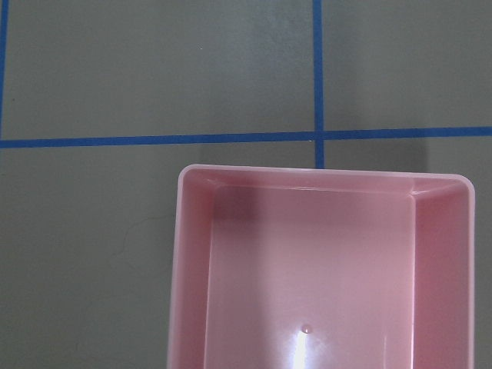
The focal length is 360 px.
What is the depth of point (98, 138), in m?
0.437
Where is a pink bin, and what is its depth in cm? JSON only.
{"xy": [308, 268], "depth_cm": 39.3}
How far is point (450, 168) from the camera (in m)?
0.388
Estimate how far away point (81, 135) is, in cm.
44.0
